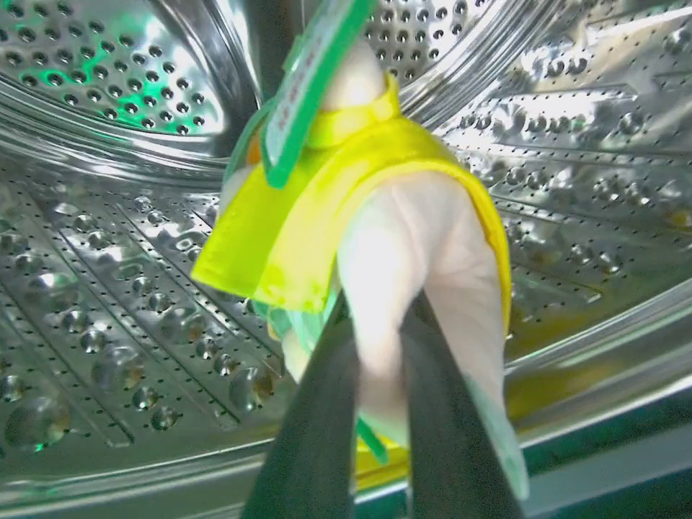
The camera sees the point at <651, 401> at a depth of 9.4 cm.
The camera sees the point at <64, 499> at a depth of 11.7 cm.
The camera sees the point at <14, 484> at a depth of 11.6 cm.
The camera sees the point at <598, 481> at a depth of 9.8 cm.
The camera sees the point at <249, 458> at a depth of 14.1 cm.
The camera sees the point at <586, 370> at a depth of 11.4 cm.
